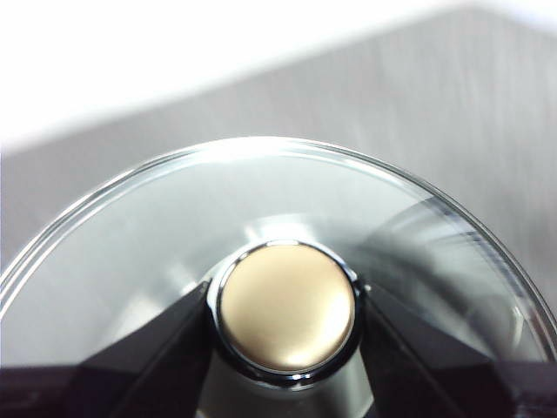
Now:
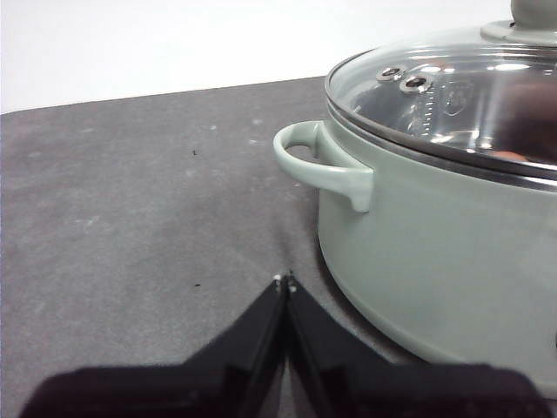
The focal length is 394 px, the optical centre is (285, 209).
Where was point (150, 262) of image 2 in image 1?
out of view
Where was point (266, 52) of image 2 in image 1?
[57, 108]
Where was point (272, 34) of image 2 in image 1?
[59, 87]
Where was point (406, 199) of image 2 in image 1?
out of view
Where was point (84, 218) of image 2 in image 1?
out of view
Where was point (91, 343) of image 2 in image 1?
out of view
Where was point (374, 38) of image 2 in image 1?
[190, 69]
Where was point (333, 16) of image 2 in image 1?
[133, 55]
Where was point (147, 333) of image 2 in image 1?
out of view
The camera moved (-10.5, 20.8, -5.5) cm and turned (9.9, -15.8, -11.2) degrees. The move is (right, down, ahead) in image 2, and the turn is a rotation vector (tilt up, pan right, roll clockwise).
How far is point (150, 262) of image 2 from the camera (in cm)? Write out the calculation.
In image 1: out of view, so can't triangulate
Depth by eye ≈ 33.2 cm
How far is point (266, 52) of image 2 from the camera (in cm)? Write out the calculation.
In image 1: (57, 108)
Lens distortion: small
Corrected for the turn = (57, 108) rotated by (-9.9, 15.8, 11.2) degrees = (203, 158)
Shift in y = 158 − 52 = 106 px
Pixels from centre = 158 − 209 = -51 px
Depth = (focal length × move down − pixels from centre × move ahead) / shift = (394 × 20.8 − (-51) × (-5.5)) / 106 = (8195.2 − 280.5) / 106 = 7914.7 / 106 = 74.7 cm
